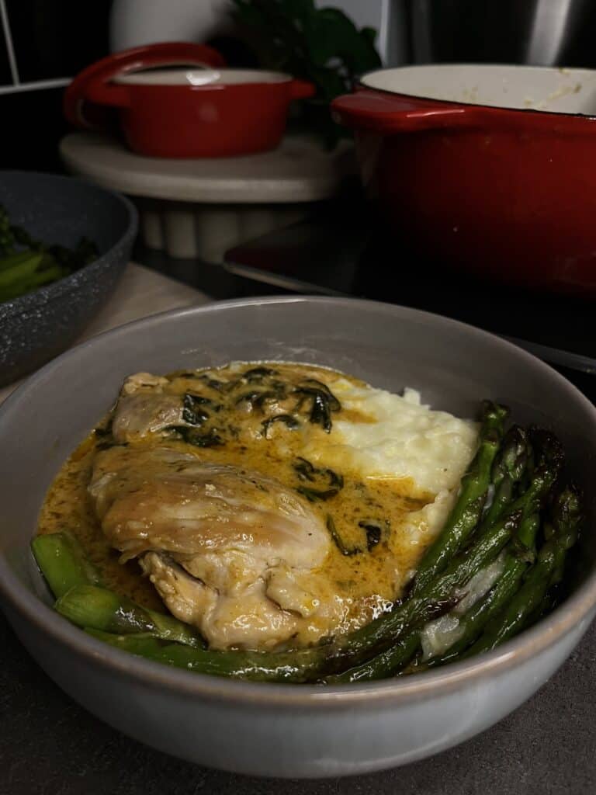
Which of the red dutch oven @ (184, 102) or the asparagus spear @ (378, 626) is the shorter distance from the camera?
Options: the asparagus spear | the red dutch oven
=> the asparagus spear
Which of the surface at (559, 422) or the surface at (435, 167) is the shorter distance from the camera?
Options: the surface at (559, 422) | the surface at (435, 167)
=> the surface at (559, 422)
Which of the surface at (204, 403) or the cooked chicken piece @ (220, 544) is the shorter distance from the camera?
Options: the cooked chicken piece @ (220, 544) | the surface at (204, 403)
=> the cooked chicken piece @ (220, 544)
Which of the surface at (285, 239) or the green asparagus @ (466, 498) is the shorter distance from the camera?
Options: the surface at (285, 239) | the green asparagus @ (466, 498)
=> the green asparagus @ (466, 498)
